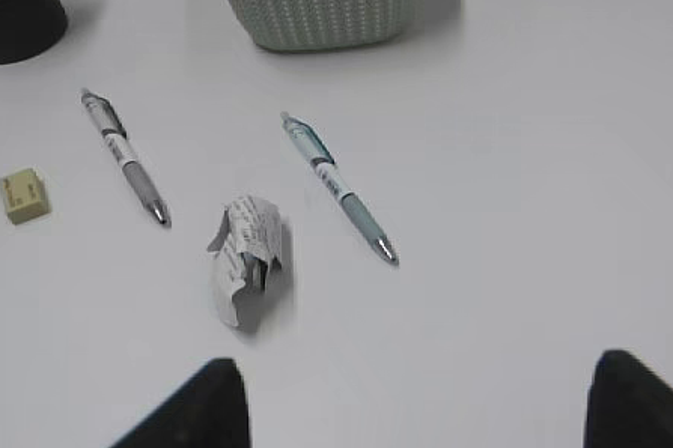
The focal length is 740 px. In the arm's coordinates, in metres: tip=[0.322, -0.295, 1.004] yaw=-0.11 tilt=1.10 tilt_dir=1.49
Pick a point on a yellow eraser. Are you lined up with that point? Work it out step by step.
Yellow eraser: pixel (24, 194)
Spot straight below the gripper: below the image
Error right in the image: about -0.245 m
Error up in the image: about 0.257 m
Image right, in the arm's axes = (cos(yaw), sin(yaw)) = (cos(-0.11), sin(-0.11)) = (0.994, -0.110)
Image up, in the arm's axes = (-sin(yaw), cos(yaw)) = (0.110, 0.994)
Move = error right * image right + error up * image up = -0.245 * (0.994, -0.110) + 0.257 * (0.110, 0.994) = (-0.215, 0.282) m
New position = tip + move = (0.322, -0.295) + (-0.215, 0.282) = (0.107, -0.013) m
Distance to move = sqrt((-0.215)^2 + 0.282^2) = 0.355 m
Lined up (within 0.02 m)? 0.355 >= 0.02, so no
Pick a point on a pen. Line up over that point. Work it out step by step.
Pen: pixel (301, 134)
Spot straight below the gripper: below the image
Error right in the image: about -0.083 m
Error up in the image: about 0.305 m
Image right, in the arm's axes = (cos(yaw), sin(yaw)) = (cos(-0.11), sin(-0.11)) = (0.994, -0.110)
Image up, in the arm's axes = (-sin(yaw), cos(yaw)) = (0.110, 0.994)
Move = error right * image right + error up * image up = -0.083 * (0.994, -0.110) + 0.305 * (0.110, 0.994) = (-0.049, 0.312) m
New position = tip + move = (0.322, -0.295) + (-0.049, 0.312) = (0.273, 0.017) m
Distance to move = sqrt((-0.049)^2 + 0.312^2) = 0.316 m
Already lined up (within 0.02 m)? 0.316 >= 0.02, so no
